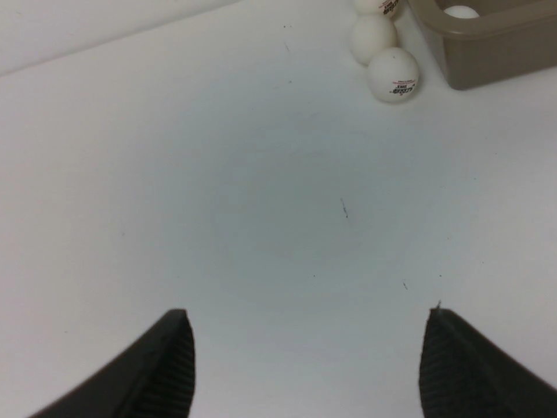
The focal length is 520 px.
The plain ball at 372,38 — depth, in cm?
41.6 cm.
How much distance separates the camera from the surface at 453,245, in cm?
34.6 cm.
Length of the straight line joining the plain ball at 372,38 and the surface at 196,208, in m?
0.192 m.
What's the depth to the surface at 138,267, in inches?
14.9 in.
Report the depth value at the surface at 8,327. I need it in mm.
369 mm.
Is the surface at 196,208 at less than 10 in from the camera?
Nope.
